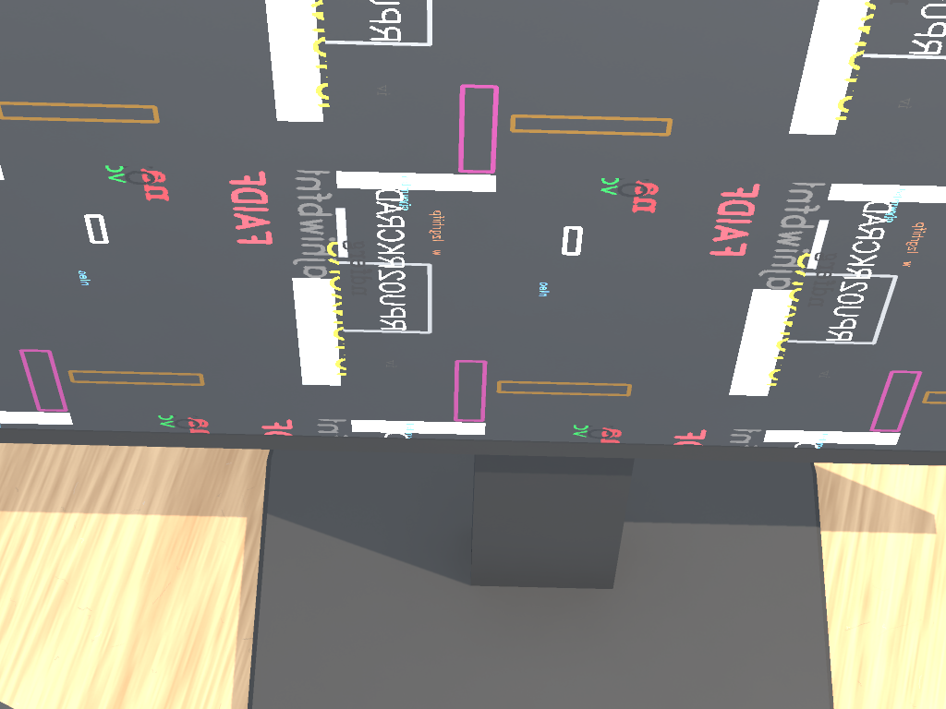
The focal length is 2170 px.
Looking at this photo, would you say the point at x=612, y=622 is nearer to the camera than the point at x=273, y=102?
No.
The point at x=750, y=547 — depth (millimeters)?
849
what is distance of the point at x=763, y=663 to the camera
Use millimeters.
824
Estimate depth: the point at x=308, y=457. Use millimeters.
867
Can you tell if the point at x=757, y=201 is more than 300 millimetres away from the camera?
Yes.
